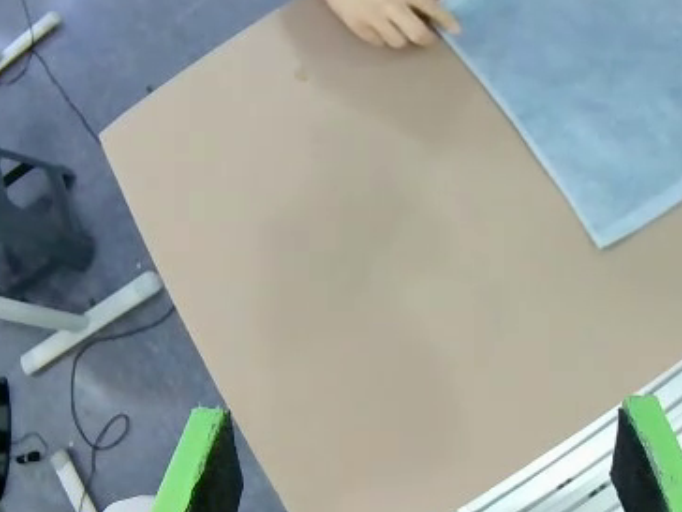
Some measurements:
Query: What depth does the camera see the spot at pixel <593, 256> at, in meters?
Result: About 0.656 meters.
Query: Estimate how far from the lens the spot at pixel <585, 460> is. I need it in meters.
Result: Looks like 0.745 meters.
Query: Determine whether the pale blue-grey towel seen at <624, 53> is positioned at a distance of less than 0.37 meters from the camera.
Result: no
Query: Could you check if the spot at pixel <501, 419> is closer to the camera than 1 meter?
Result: yes
